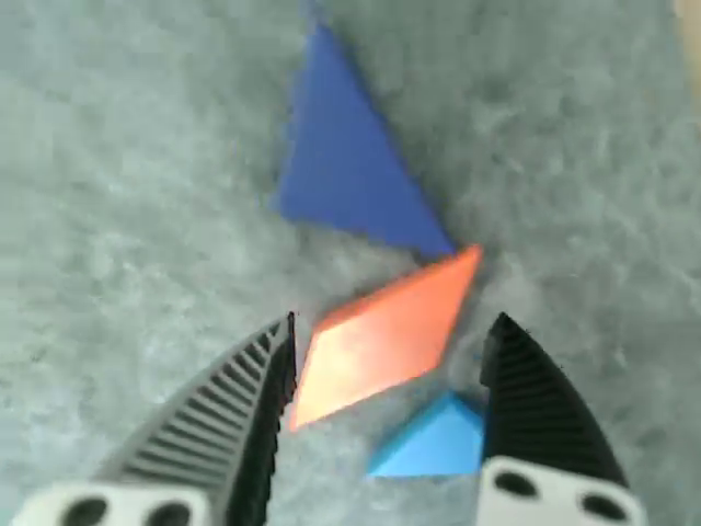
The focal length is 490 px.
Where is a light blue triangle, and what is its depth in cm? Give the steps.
Position in the image: (433, 445)
Edges: (424, 408), (426, 476)
Apparent span = √((426 − 424)² + (476 − 408)²) = 68 px
Real span ≈ 2.1 cm
Depth = focal length × real span ÷ apparent span = 490 × 2.1 ÷ 68 = 15.1 cm
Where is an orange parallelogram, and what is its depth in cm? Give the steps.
Position in the image: (383, 335)
Edges: (366, 296), (405, 382)
Apparent span = √((405 − 366)² + (382 − 296)²) = 94 px
Real span ≈ 2.6 cm
Depth = focal length × real span ÷ apparent span = 490 × 2.6 ÷ 94 = 13.6 cm
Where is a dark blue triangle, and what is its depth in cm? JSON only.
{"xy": [344, 164], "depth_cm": 12.1}
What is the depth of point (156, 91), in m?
0.126
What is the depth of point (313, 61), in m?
0.115
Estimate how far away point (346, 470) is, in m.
0.158
